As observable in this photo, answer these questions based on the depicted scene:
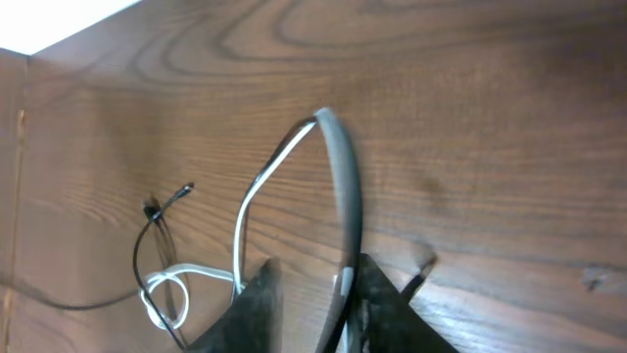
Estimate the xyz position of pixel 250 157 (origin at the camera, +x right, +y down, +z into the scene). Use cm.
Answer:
(-6.5, -1.9, 34.3)

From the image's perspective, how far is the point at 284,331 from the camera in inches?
12.14

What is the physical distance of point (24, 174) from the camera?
75.2cm

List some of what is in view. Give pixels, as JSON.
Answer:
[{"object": "grey-white cable", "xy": [345, 186]}]

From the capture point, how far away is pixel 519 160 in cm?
20.8

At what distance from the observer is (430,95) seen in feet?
0.79

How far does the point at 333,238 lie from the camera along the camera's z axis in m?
0.28

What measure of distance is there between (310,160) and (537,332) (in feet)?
0.69

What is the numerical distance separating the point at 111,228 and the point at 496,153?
54.5 cm

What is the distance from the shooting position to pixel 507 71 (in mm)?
213

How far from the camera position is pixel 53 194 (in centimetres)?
65.1

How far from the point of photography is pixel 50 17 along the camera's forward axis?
1.836 feet

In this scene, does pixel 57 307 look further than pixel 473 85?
Yes

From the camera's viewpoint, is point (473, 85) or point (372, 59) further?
point (372, 59)

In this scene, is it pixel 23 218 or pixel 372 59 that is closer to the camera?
pixel 372 59

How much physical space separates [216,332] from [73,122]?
71.5cm

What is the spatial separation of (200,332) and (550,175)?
384 millimetres

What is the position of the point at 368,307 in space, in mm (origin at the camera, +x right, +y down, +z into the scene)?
(13, 30, 71)
